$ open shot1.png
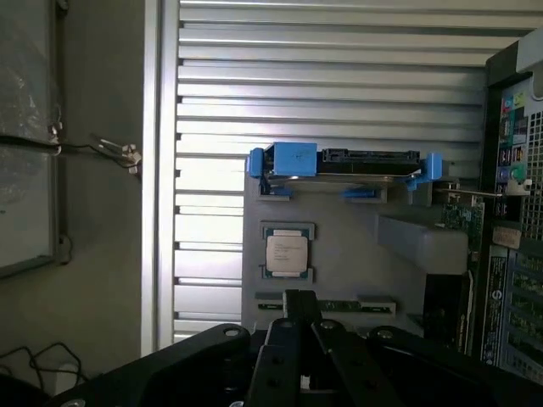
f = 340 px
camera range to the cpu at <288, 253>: 34.5 centimeters
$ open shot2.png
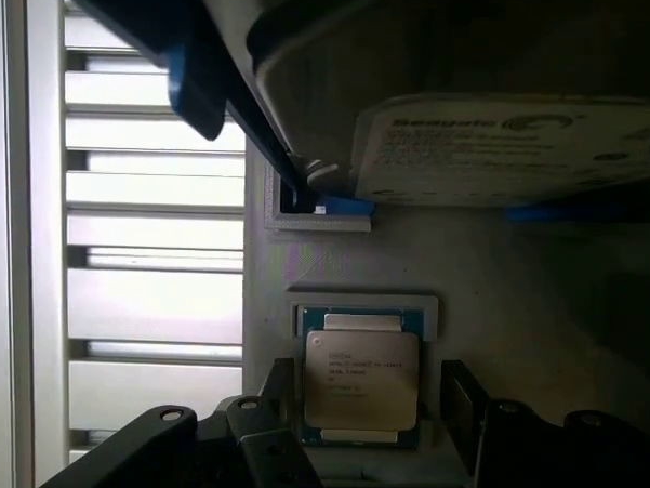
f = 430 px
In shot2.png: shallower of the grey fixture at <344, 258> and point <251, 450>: Point <251, 450>
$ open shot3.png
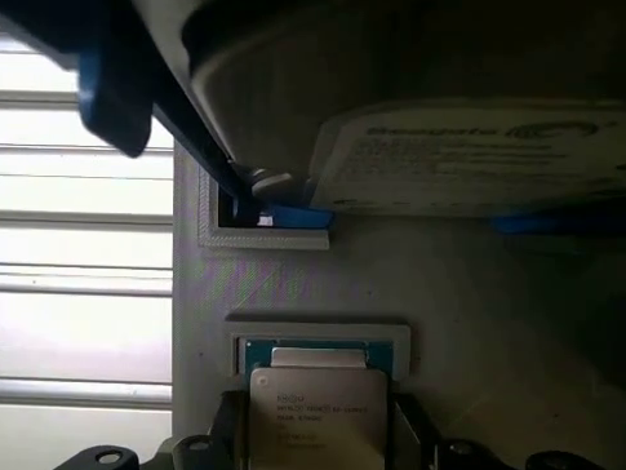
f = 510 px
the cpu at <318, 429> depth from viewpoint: 14.3 centimeters
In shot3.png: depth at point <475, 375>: 16.7 centimeters
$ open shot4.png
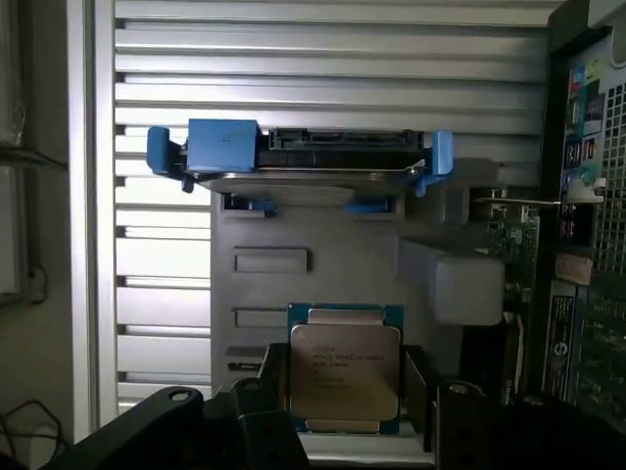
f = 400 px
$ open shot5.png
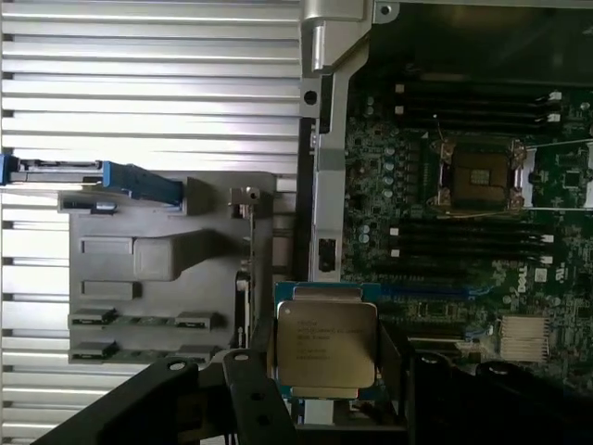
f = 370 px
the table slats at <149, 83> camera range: 38.3 centimeters
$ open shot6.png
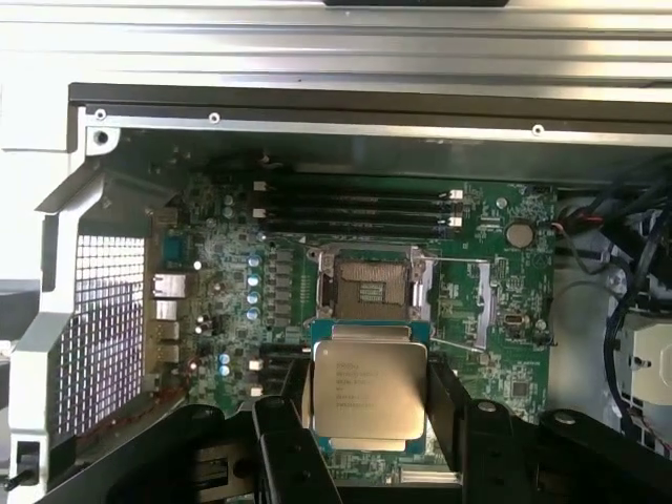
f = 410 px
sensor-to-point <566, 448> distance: 9.0 centimeters
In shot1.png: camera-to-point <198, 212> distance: 36.7 centimeters
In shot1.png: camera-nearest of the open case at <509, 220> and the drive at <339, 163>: The drive
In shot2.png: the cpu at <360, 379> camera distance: 15.6 centimeters
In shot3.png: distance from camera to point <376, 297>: 16.4 centimeters
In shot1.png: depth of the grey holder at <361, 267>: 35.7 centimeters
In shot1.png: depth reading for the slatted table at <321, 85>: 35.5 centimeters
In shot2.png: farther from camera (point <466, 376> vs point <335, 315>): Point <335, 315>
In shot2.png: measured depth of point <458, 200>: 14.3 centimeters
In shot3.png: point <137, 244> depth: 16.6 centimeters
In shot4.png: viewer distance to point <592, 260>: 25.1 centimeters
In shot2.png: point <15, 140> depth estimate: 17.7 centimeters
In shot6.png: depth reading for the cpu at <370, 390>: 14.0 centimeters
